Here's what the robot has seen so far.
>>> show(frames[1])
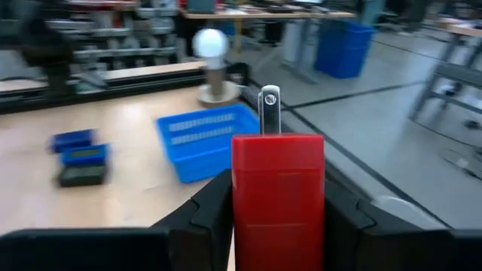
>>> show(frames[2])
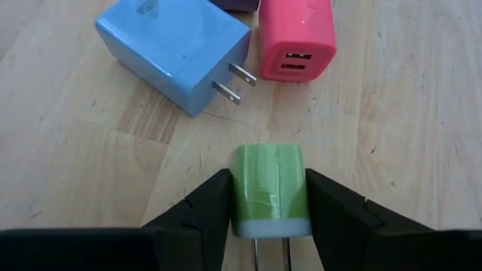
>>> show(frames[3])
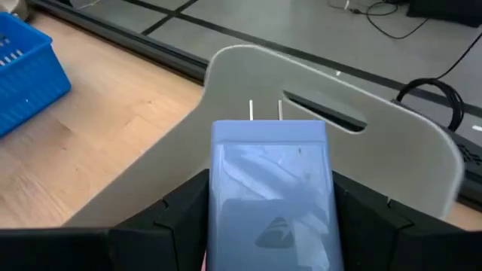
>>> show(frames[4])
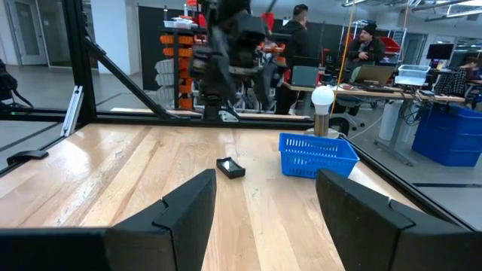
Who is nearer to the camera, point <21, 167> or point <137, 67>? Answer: Point <21, 167>.
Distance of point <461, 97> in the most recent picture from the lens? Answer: Roughly 106.4 inches.
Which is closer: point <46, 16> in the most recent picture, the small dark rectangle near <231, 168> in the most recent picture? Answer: The small dark rectangle near <231, 168> in the most recent picture is nearer the lens.
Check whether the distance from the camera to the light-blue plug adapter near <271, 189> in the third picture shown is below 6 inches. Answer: Yes
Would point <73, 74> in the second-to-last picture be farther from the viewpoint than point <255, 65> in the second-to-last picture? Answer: Yes
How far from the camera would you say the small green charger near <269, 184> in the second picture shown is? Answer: The small green charger near <269, 184> in the second picture shown sits about 3.4 inches away.
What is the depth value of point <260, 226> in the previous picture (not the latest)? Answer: Approximately 3.1 inches.
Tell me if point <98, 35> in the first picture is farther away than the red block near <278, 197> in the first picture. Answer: Yes
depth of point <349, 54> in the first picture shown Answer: Around 107.0 inches.
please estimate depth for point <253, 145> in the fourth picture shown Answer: About 25.1 inches.
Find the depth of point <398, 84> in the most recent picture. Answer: It's about 103.4 inches away.
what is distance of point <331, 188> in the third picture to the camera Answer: Depth: 3.4 inches.
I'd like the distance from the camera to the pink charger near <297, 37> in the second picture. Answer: 4.3 inches or so.
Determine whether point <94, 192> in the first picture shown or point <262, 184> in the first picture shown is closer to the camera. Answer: It's point <262, 184> in the first picture shown.
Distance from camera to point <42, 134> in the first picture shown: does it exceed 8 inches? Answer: Yes
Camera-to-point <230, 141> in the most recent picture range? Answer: It's 25.3 inches away.
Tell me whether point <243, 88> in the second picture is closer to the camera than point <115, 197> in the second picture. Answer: No
